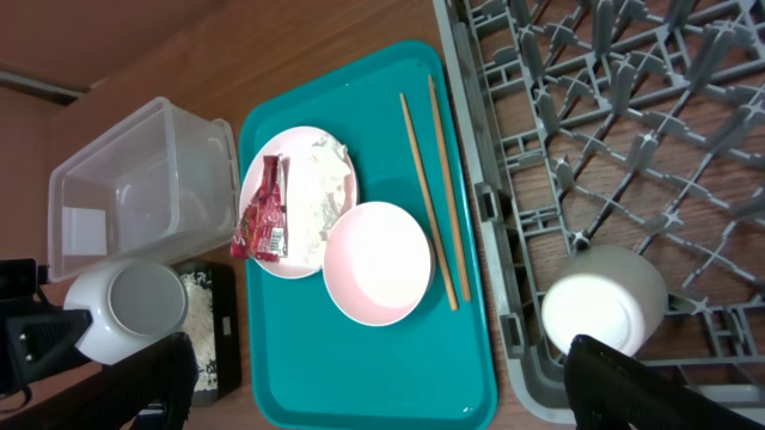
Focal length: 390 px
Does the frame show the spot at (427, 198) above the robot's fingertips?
Yes.
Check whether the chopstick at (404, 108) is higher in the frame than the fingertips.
Yes.
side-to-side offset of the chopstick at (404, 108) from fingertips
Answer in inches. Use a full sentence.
The TCP must translate sideways to align with the chopstick at (404, 108), by 1.0 in right.
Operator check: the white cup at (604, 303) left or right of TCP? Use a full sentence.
With respect to the fingers, the white cup at (604, 303) is located on the right.
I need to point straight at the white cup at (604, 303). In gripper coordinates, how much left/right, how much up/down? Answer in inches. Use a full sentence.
The sideways and vertical offset from the gripper's axis to the white cup at (604, 303) is 5.2 in right and 2.8 in down.
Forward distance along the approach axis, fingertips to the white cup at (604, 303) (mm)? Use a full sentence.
For the fingertips to be even with the white cup at (604, 303), the arm must advance 113 mm.
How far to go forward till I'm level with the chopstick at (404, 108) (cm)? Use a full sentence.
Projected onto the approach axis, the distance from the fingertips to the chopstick at (404, 108) comes to 36.5 cm.
